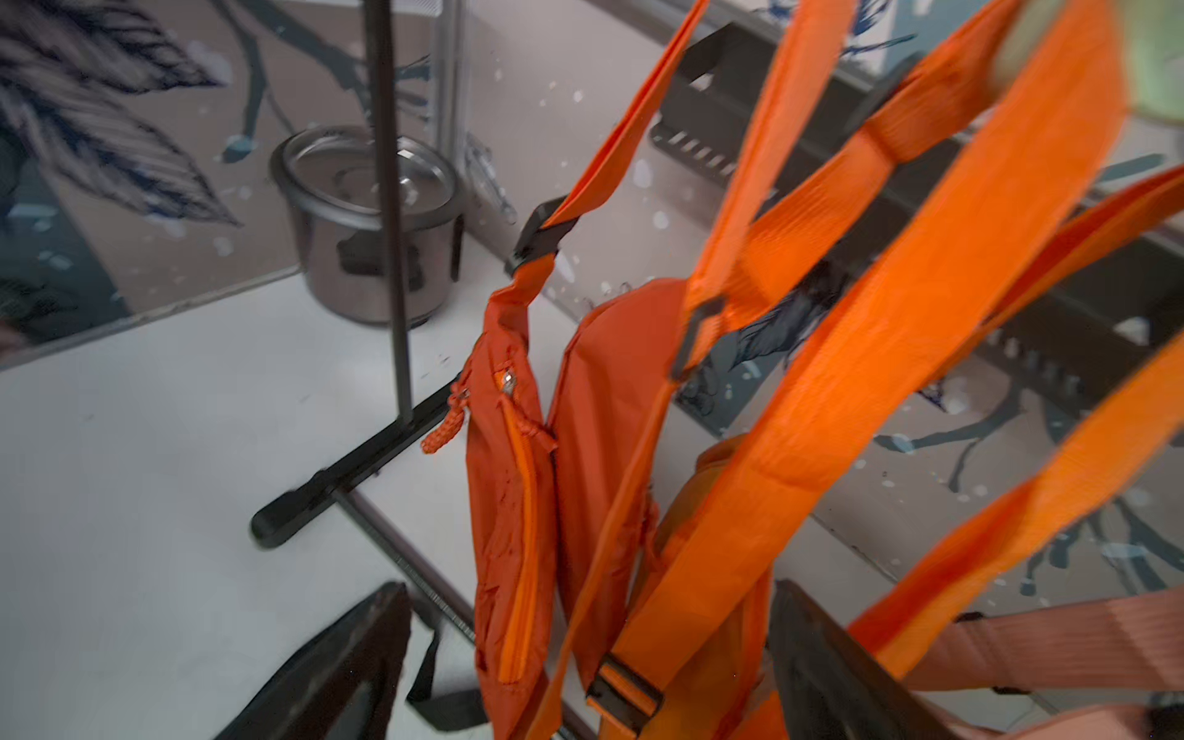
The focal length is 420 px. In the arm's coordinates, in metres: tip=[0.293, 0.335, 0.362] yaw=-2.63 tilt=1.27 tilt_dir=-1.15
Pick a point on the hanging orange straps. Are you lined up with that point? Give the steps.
Hanging orange straps: pixel (898, 332)
Spot straight below the gripper: below the picture
Gap right in the picture ≈ 0.076 m
Gap up in the picture ≈ 0.059 m
Picture right, in the arm's axes = (cos(yaw), sin(yaw)) = (cos(-2.63), sin(-2.63)) = (-0.872, -0.490)
Picture up, in the arm's axes = (-sin(yaw), cos(yaw)) = (0.490, -0.872)
Move = gap right × picture right + gap up × picture up = 0.076 × (-0.872, -0.490) + 0.059 × (0.490, -0.872) = (-0.037, -0.089) m
Target = tip + move = (0.293, 0.335) + (-0.037, -0.089) = (0.256, 0.246) m
Distance to move = √((-0.037)² + (-0.089)²) = 0.096 m
Lined up (within 0.02 m)? 0.096 ≥ 0.02, so no
